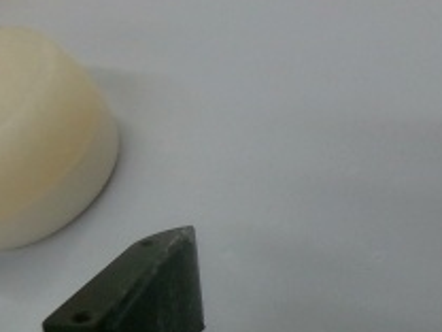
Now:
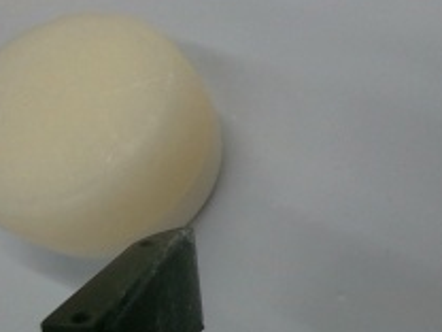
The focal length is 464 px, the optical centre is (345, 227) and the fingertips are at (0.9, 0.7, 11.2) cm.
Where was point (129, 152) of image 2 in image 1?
[5, 129]
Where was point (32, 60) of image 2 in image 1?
out of view
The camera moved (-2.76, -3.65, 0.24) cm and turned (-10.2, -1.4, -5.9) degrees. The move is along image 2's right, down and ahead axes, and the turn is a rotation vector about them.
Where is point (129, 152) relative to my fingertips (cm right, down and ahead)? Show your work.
In image 1: (5, 129)
Lens distortion: small
Corrected for the turn = (5, 129) rotated by (10.2, 1.4, 5.9) degrees = (18, 5)
Parallax in y = 5 - 152 = -147 px
Pixels from centre = 5 - 227 = -222 px
Depth = (focal length * move down - pixels from centre * move ahead) / parallax = (464 * (-3.65) - (-222) * 0.24) / (-147) = (-1693.6 - (-53.28)) / (-147) = -1640.32 / (-147) = 11.2 cm
Right of the camera = (x - centre x) * depth / focal length = (129 - 345) * 11.2 / 464 = -5.2 cm
Down from the camera = (y - centre y) * depth / focal length = (152 - 227) * 11.2 / 464 = -1.8 cm
Offset = (right, down, depth) - fingertips = (-5.2, -1.8, 11.2) - (0.9, 0.7, 11.2) = (-6.1, -2.5, 0.0) cm
If I closed now, would that point be between the fingertips? no
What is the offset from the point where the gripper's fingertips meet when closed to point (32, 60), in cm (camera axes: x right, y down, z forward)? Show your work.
In image 1: out of view, so can't triangulate
Depth by eye ~ 12.0 cm
Right of the camera = (x - centre x) * depth / focal length = (32 - 345) * 12.0 / 464 = -8.1 cm
Down from the camera = (y - centre y) * depth / focal length = (60 - 227) * 12.0 / 464 = -4.3 cm
Offset = (right, down, depth) - fingertips = (-8.1, -4.3, 12.0) - (0.9, 0.7, 11.2) = (-9.0, -5.0, 0.8) cm
If I closed now, would that point be between the fingertips? no
